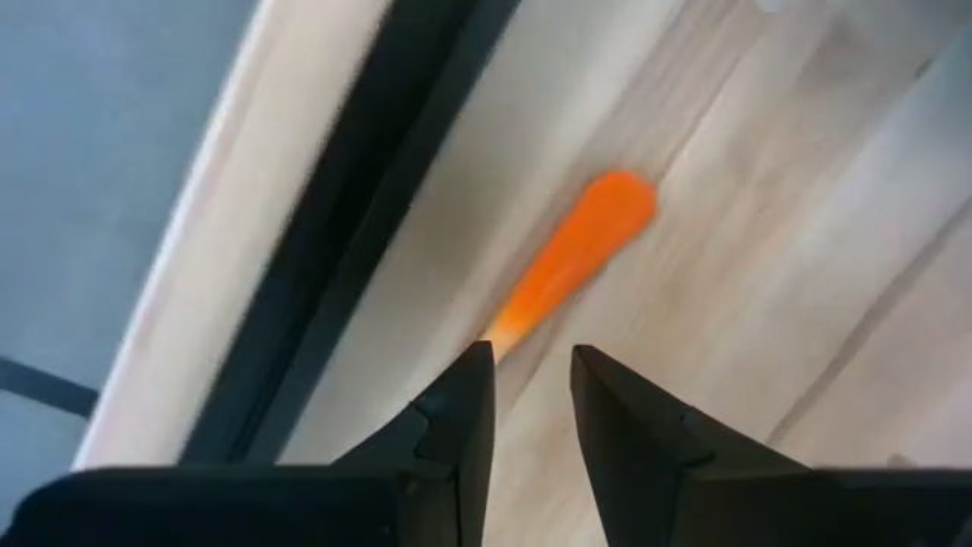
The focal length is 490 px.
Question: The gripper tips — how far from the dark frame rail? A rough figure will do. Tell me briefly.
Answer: 0.05 m from the fingertips.

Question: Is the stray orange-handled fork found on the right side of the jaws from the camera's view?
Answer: yes

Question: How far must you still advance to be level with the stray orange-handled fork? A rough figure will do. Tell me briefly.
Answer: Close to 0.02 m.

